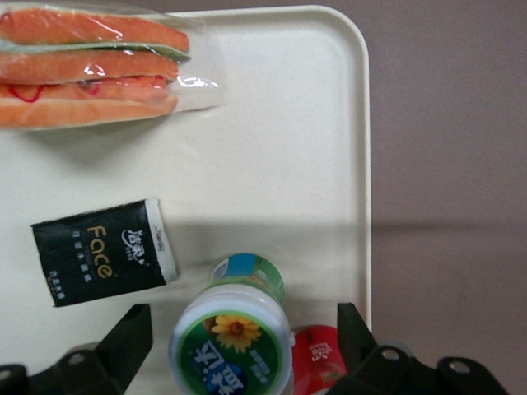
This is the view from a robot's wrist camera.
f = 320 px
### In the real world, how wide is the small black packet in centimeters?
Approximately 5 cm

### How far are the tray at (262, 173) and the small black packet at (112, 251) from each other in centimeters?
Approximately 11 cm

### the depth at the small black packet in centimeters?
Approximately 19 cm

